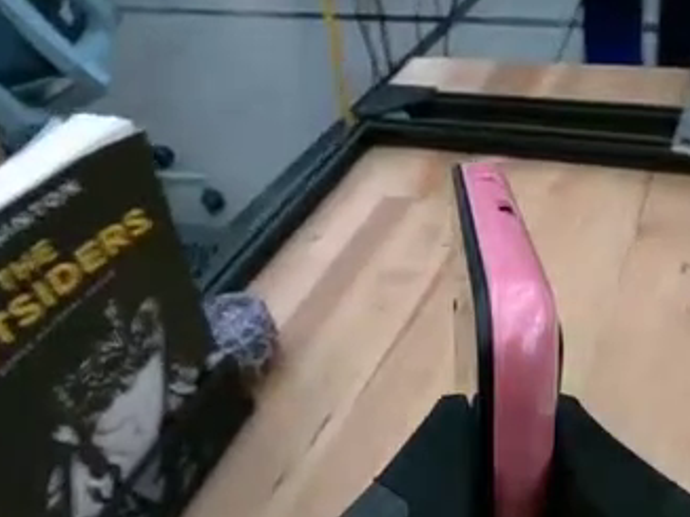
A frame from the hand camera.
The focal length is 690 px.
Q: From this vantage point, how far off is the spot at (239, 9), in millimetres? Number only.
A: 3284
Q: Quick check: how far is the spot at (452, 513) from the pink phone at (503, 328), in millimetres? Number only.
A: 25
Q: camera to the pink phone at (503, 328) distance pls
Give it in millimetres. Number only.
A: 82
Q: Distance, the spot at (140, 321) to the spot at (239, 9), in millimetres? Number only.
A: 3182
